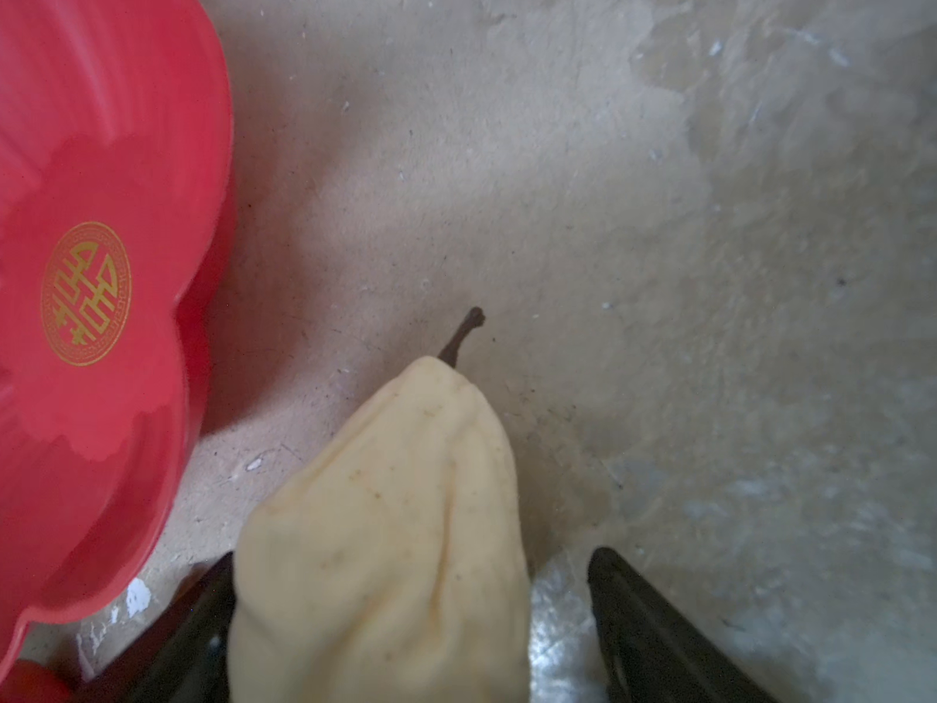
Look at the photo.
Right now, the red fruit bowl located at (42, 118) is 23.6cm from the gripper tips.
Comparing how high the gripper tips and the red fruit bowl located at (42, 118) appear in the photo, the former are lower.
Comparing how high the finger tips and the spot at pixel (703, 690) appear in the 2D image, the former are higher.
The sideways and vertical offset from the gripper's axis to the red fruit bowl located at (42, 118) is 16.4cm left and 9.4cm up.
